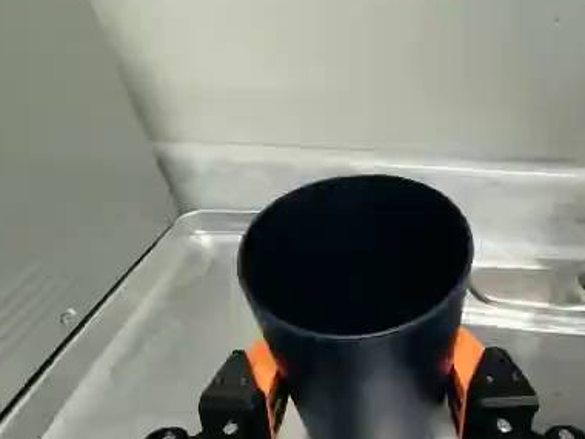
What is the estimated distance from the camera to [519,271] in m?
0.35

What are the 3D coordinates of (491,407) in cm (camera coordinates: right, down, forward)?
(6.6, 6.3, 10.8)

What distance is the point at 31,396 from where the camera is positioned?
0.31 meters

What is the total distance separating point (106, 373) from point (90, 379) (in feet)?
0.04

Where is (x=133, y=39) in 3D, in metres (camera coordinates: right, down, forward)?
(-0.163, -0.187, 0.451)

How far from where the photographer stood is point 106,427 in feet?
0.98

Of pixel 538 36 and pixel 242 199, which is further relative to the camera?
pixel 242 199

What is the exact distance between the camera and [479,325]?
12.72 inches

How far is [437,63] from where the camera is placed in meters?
0.36

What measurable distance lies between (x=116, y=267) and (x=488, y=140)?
0.40 meters

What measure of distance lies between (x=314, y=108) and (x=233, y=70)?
0.09 meters

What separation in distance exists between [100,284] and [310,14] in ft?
1.05

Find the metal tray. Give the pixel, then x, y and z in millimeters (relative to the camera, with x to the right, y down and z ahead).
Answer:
(111, 415), at (-144, 158, 309)

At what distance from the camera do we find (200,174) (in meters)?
0.49

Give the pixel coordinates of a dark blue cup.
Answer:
[374, 390]

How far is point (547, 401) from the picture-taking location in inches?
13.15

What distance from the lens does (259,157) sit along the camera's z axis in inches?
18.01

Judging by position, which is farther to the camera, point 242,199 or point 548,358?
point 242,199

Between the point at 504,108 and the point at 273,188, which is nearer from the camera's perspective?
the point at 504,108
